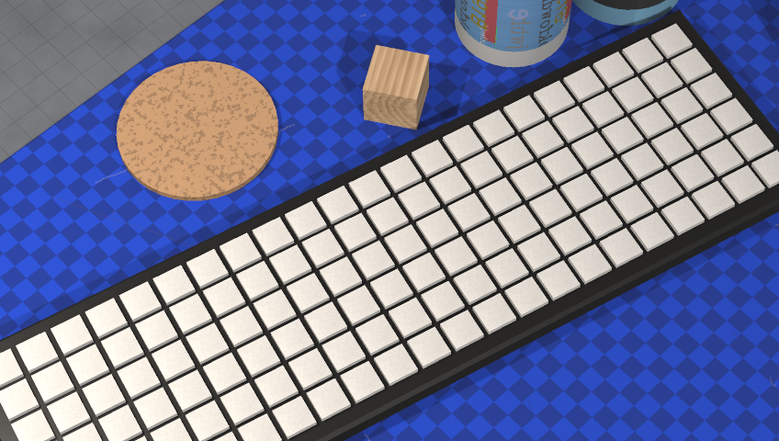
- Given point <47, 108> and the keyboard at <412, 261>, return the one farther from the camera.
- point <47, 108>
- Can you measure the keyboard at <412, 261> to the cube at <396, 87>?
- about 10.0cm
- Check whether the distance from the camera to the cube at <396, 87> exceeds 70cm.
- yes
